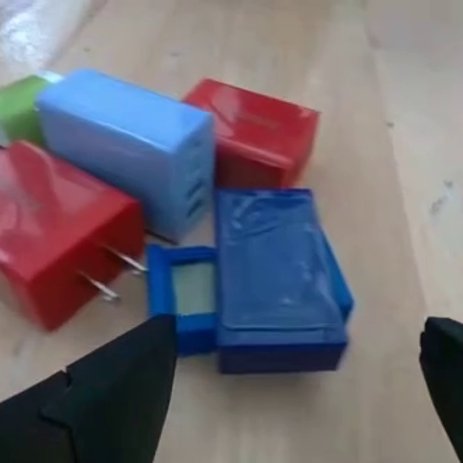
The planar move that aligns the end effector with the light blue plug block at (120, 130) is 53 mm to the left and 42 mm up.
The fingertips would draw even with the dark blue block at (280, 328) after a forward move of 8 mm.
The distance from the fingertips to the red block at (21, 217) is 93 mm.
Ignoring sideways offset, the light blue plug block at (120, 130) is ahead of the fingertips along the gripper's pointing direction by 54 mm.
